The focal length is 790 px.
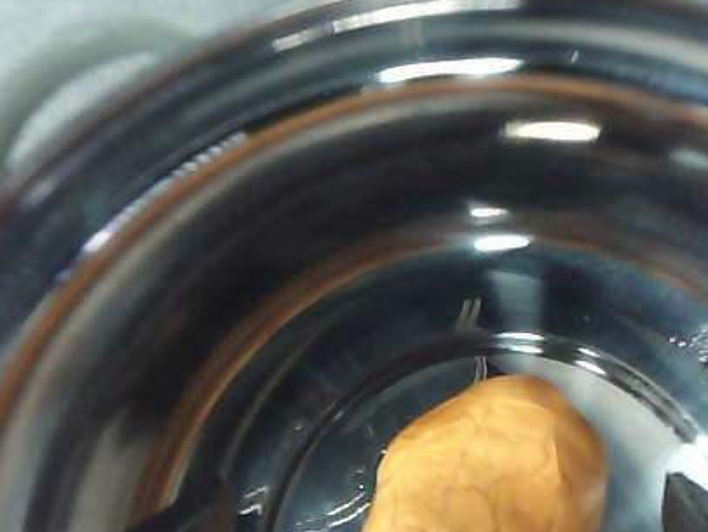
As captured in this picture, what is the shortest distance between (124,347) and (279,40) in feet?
0.27

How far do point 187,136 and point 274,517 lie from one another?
11.1 cm

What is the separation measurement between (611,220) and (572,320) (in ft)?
0.12

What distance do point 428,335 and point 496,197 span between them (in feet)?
0.16

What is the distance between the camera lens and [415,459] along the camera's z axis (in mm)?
159

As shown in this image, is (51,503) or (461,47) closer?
(461,47)

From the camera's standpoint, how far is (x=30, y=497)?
18.2 centimetres

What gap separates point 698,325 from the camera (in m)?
0.19

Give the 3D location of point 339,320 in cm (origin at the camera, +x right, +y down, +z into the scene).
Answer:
(-0.4, 1.5, 21.7)

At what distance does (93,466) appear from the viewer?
20.0cm

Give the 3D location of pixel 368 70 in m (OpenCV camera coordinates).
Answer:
(0.003, -0.039, 0.161)

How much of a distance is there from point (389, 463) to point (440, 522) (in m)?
0.02

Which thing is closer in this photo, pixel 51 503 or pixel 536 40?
pixel 536 40

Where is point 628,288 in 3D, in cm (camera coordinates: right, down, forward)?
(6.9, 0.6, 19.4)

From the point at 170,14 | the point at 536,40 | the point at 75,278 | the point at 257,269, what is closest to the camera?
the point at 536,40

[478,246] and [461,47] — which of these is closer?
[461,47]

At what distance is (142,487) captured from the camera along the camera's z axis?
0.702ft

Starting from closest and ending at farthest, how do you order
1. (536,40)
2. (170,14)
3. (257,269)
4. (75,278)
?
(536,40) < (75,278) < (257,269) < (170,14)

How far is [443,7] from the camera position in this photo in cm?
15.2

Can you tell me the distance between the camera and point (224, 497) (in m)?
0.12

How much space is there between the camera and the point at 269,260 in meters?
0.20

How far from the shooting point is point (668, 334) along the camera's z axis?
19.4cm

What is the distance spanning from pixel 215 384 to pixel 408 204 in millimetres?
73
